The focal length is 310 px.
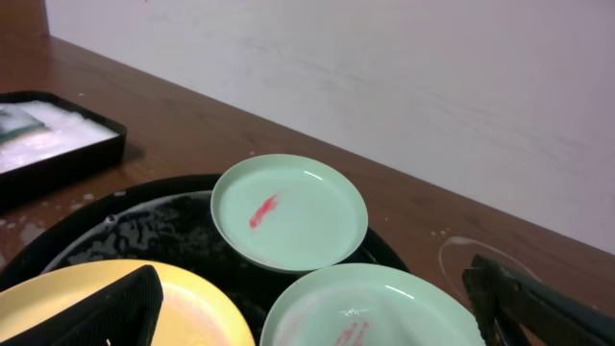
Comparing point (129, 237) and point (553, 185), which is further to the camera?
point (553, 185)

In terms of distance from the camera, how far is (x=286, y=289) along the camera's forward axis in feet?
0.923

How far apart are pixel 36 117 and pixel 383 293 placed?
1.587ft

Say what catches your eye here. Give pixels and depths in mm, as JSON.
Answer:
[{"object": "yellow plate", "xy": [198, 308], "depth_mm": 255}]

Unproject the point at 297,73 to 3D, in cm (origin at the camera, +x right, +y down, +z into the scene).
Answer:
(-1.4, -19.4, 61.7)

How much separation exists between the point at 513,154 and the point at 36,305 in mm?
646

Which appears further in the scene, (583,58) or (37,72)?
(37,72)

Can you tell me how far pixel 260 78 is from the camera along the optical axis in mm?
649

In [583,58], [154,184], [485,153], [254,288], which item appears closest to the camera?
[254,288]

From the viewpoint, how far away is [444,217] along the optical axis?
505 millimetres

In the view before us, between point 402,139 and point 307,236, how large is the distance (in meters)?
0.329

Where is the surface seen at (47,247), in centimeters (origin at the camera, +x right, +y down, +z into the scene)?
(-22.3, 6.6, 26.7)

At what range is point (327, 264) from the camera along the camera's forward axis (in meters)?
0.325

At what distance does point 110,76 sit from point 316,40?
464 millimetres

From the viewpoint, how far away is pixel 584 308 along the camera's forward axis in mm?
62

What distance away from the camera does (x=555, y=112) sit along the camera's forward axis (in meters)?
0.491

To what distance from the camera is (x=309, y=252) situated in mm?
339

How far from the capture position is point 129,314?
3.16 inches
